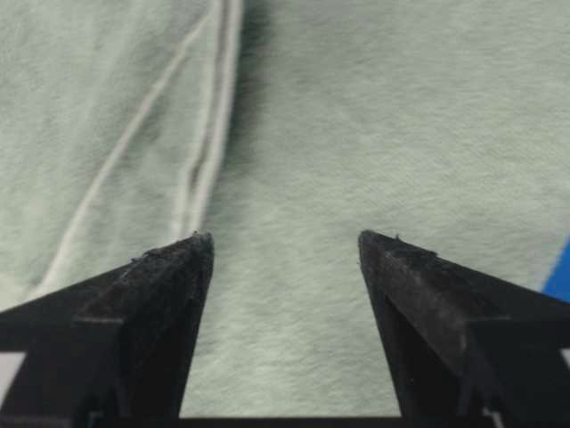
Seen from the camera, the surface at (227, 391) lies at a depth of 25.6 cm.
The surface at (328, 362) appears at a camera distance of 24.9 cm.
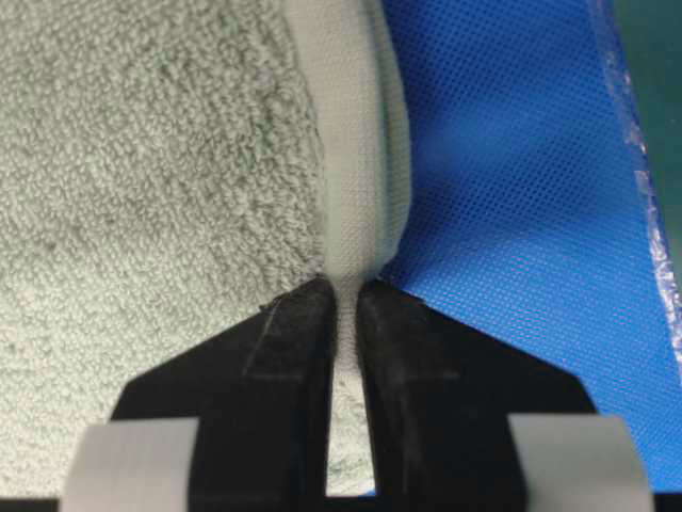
Seen from the camera, the surface at (256, 141) lies at a depth of 13.8 cm.
The surface at (148, 412) appears at a camera distance of 8.0 cm.
